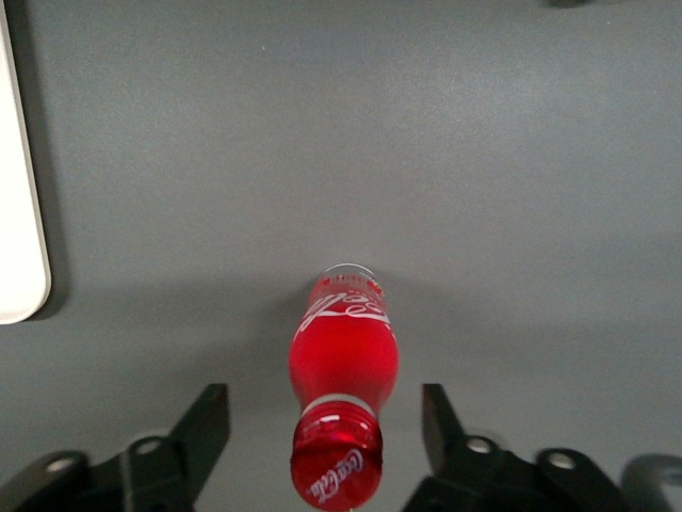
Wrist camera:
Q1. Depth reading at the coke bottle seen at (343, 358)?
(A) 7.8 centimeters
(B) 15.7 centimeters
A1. (B) 15.7 centimeters

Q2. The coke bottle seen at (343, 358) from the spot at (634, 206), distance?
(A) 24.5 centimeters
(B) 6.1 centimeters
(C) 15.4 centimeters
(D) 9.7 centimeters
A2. (A) 24.5 centimeters

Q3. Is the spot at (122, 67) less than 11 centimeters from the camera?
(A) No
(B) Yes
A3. (A) No

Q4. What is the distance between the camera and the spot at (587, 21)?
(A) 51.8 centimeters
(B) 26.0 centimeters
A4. (B) 26.0 centimeters

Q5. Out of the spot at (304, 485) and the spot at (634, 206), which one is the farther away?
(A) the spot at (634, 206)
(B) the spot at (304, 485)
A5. (A) the spot at (634, 206)

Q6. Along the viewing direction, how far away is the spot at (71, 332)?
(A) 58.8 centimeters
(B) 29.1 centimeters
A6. (B) 29.1 centimeters

